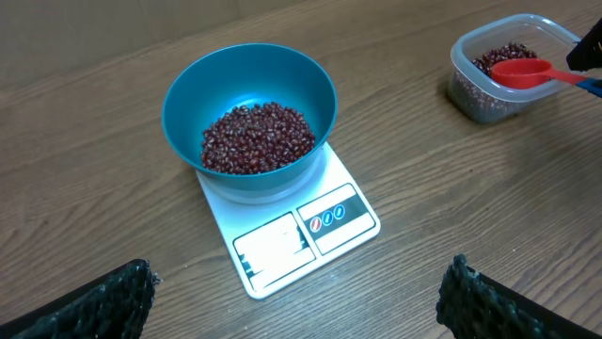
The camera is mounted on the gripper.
depth at point [154, 21] ... 475 millimetres
point [154, 21]–point [444, 250] distance ... 520 millimetres
sensor-to-point [252, 316] distance ... 292 millimetres
camera range to point [147, 255] ... 322 millimetres
Euclidean distance point [129, 282] to point [557, 177] ... 455 millimetres
point [129, 282] camera depth ... 84 millimetres
estimated depth of point [444, 250] ... 322 millimetres
distance from camera to point [557, 177] ... 366 millimetres
